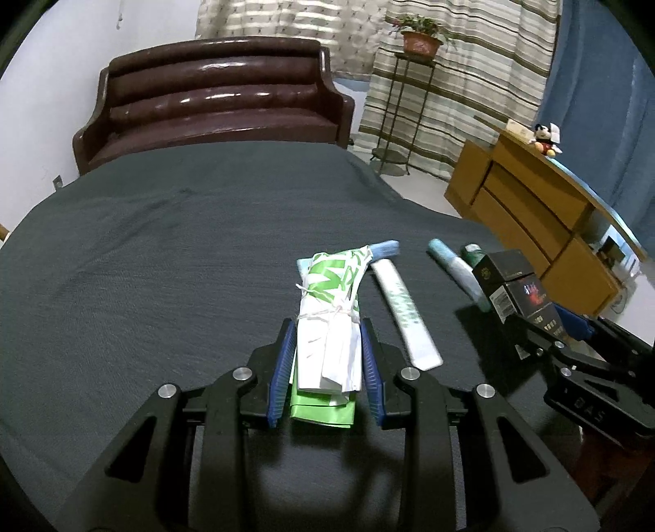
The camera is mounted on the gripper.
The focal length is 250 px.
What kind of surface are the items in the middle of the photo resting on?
A dark grey covered surface
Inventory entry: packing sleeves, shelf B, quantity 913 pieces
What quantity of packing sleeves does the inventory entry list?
913 pieces
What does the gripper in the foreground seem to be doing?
Grasping a tied white-and-green bundle
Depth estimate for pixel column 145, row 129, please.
Roughly 120.4 centimeters from the viewpoint.
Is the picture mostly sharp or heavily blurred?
Mostly sharp
